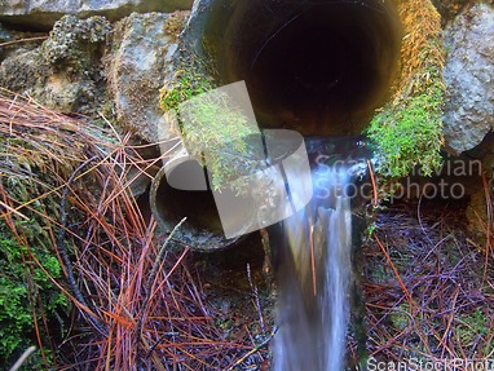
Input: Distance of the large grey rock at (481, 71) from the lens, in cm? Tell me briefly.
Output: About 94.4 cm.
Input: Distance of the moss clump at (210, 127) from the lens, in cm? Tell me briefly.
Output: About 78.0 cm.
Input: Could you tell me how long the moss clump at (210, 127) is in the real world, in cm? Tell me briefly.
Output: Estimated 17.5 cm.
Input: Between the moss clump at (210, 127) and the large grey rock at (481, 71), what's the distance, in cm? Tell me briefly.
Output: approx 48.6 cm
